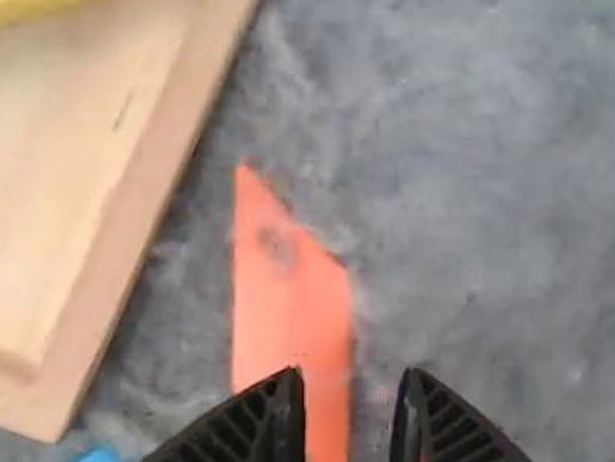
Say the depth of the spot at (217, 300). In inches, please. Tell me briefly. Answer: The depth is 6.1 inches.
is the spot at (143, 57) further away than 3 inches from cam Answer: yes
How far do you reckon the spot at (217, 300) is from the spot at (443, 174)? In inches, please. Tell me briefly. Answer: Best guess: 2.4 inches.
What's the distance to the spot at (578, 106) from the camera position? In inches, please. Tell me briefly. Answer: 6.5 inches from the camera.
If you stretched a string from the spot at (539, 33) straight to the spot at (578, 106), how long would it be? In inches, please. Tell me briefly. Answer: It comes to 0.8 inches.
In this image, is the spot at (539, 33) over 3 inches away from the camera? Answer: yes
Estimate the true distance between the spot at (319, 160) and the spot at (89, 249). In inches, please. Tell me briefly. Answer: Straight line: 2.1 inches.
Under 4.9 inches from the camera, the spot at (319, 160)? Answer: no
